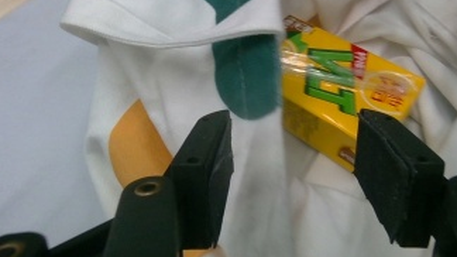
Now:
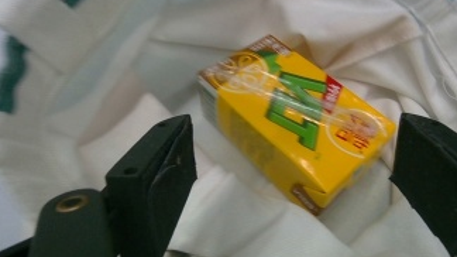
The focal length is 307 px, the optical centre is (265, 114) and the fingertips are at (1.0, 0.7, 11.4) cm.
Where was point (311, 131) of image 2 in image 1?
[349, 99]
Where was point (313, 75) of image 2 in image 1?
[339, 46]
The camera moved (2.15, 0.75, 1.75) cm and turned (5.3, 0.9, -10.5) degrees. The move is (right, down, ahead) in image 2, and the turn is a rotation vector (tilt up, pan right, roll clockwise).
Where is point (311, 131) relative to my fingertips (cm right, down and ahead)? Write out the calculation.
In image 1: (349, 99)
Lens distortion: small
Without the rotation = (349, 99) rotated by (-5.3, -0.9, 10.5) degrees = (343, 142)
Parallax in x = 343 - 311 = 32 px
Pixels from centre = 343 - 265 = 78 px
Depth = (focal length * move right - pixels from centre * move ahead) / parallax = (307 * 2.15 - 78 * 1.75) / 32 = (660.05 - 136.5) / 32 = 523.55 / 32 = 16.4 cm
Right of the camera = (x - centre x) * depth / focal length = (311 - 265) * 16.4 / 307 = 2.5 cm
Down from the camera = (y - centre y) * depth / focal length = (131 - 114) * 16.4 / 307 = 0.9 cm
Offset = (right, down, depth) - fingertips = (2.5, 0.9, 16.4) - (1.0, 0.7, 11.4) = (1.5, 0.2, 5.0) cm
If I closed now, would that point be between the fingertips? no
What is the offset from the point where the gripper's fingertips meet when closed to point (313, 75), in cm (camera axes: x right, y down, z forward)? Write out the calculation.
In image 1: (339, 46)
Lens distortion: small
Without the rotation = (339, 46) rotated by (-5.3, -0.9, 10.5) degrees = (341, 89)
Parallax in x = 341 - 313 = 28 px
Pixels from centre = 341 - 265 = 76 px
Depth = (focal length * move right - pixels from centre * move ahead) / parallax = (307 * 2.15 - 76 * 1.75) / 28 = (660.05 - 133) / 28 = 527.05 / 28 = 18.8 cm
Right of the camera = (x - centre x) * depth / focal length = (313 - 265) * 18.8 / 307 = 2.9 cm
Down from the camera = (y - centre y) * depth / focal length = (75 - 114) * 18.8 / 307 = -2.4 cm
Offset = (right, down, depth) - fingertips = (2.9, -2.4, 18.8) - (1.0, 0.7, 11.4) = (1.9, -3.1, 7.4) cm
If I closed now, would that point be between the fingertips? no
